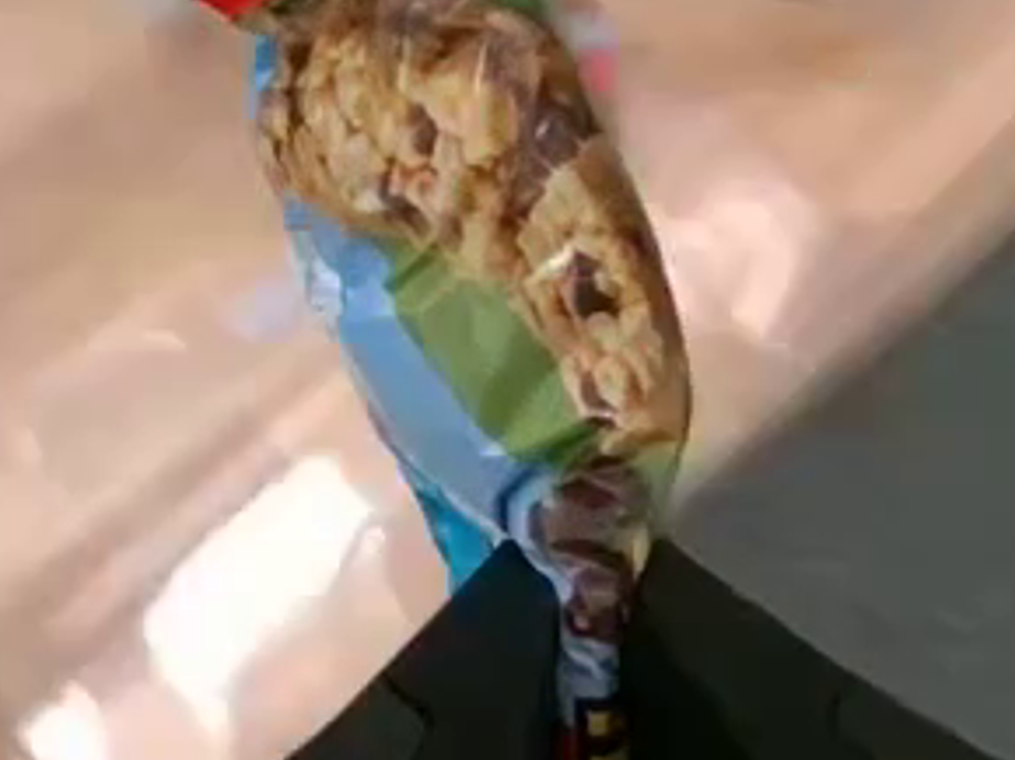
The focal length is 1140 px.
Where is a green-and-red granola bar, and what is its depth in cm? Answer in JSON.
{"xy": [477, 173], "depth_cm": 9.3}
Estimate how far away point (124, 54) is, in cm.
30.6
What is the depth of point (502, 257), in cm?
9.4
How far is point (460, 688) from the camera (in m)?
0.07
